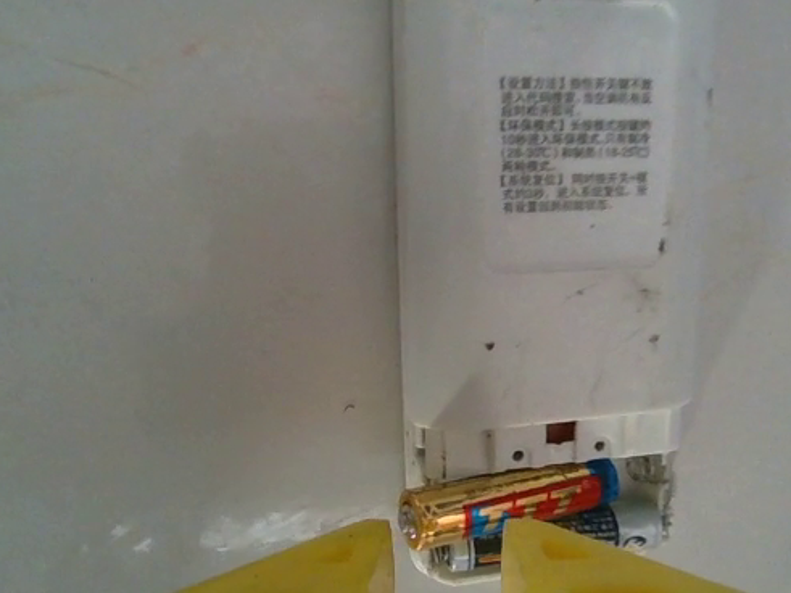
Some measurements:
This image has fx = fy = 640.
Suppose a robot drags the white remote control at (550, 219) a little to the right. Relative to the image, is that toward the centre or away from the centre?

Away from the centre.

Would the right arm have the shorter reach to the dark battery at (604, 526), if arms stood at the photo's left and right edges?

Yes.

